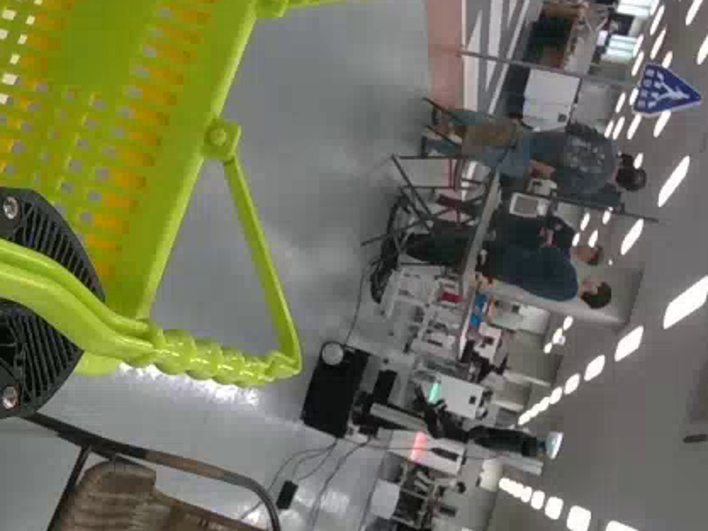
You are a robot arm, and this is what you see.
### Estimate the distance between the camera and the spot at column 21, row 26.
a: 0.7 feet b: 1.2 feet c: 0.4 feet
b

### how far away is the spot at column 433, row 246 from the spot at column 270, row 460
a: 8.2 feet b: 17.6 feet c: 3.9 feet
a

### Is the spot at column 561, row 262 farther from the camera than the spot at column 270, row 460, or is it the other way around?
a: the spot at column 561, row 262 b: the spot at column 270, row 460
a

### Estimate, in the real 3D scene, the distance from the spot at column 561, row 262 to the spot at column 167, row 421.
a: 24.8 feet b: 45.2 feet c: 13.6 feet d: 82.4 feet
c

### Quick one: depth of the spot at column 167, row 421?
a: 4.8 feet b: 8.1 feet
b

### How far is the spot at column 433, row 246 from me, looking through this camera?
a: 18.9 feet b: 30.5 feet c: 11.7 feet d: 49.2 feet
a

